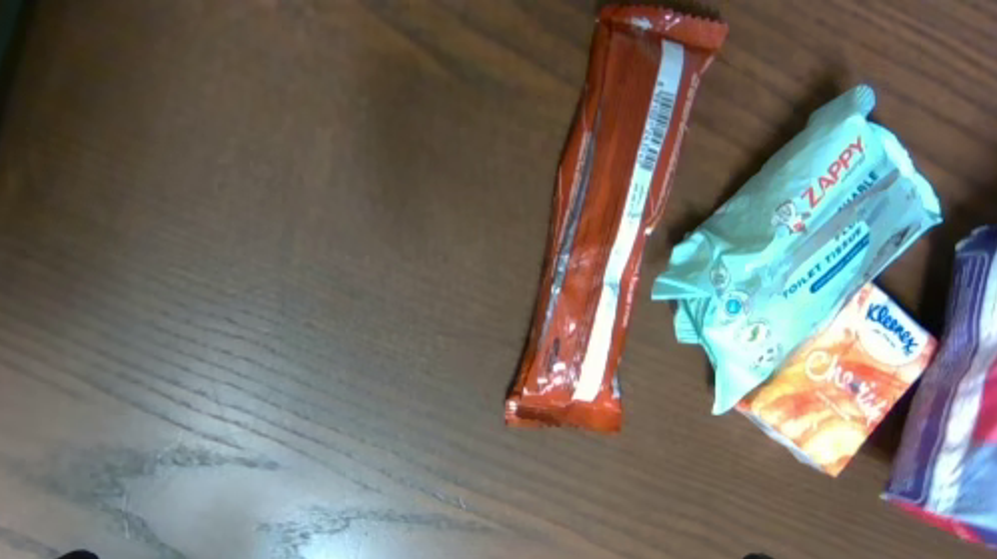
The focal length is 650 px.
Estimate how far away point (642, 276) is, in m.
0.29
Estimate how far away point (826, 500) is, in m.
0.32
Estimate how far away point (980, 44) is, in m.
0.28
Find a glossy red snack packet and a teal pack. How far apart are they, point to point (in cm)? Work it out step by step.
Glossy red snack packet: pixel (656, 42), depth ~ 25.4 cm
Teal pack: pixel (834, 208), depth ~ 25.3 cm
Offset in the image plane ~ 9.6 cm
Depth offset = 25.4 - 25.3 = 0.1 cm
Total distance = sqrt(offset in the image plane**2 + depth offset**2) = sqrt(9.6**2 + 0.1**2) = 9.6 cm
